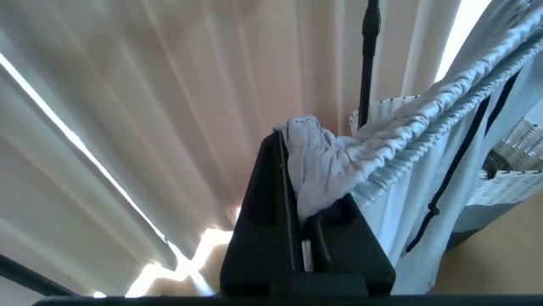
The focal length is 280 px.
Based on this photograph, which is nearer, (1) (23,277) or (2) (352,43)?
(1) (23,277)

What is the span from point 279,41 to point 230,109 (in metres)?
0.24

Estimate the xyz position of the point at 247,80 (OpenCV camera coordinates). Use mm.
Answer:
(-67, -208, 835)

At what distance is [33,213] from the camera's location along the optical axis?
27.12 inches

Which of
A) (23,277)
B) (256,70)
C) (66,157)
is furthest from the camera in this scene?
(256,70)

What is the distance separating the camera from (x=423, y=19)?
3.436 ft

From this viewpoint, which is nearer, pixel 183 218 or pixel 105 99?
pixel 105 99

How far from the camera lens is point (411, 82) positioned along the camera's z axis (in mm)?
1246

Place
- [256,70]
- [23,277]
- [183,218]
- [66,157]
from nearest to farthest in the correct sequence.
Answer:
[23,277], [66,157], [256,70], [183,218]

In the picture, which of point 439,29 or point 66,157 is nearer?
point 66,157

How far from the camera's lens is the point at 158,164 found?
0.83 metres

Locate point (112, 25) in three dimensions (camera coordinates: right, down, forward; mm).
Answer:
(-308, -243, 544)

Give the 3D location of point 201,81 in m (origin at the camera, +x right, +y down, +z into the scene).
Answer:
(-0.183, -0.184, 0.746)

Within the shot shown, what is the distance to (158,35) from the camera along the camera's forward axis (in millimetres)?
649

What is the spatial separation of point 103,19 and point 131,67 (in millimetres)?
102

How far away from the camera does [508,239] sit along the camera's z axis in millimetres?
956

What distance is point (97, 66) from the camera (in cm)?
60.9

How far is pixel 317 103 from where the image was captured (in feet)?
3.38

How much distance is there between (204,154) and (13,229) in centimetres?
49.9

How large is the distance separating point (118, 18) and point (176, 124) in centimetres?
28.5

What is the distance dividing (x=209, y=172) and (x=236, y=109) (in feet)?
0.81

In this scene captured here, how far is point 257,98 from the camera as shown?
89.5 cm

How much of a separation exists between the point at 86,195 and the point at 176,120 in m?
0.32
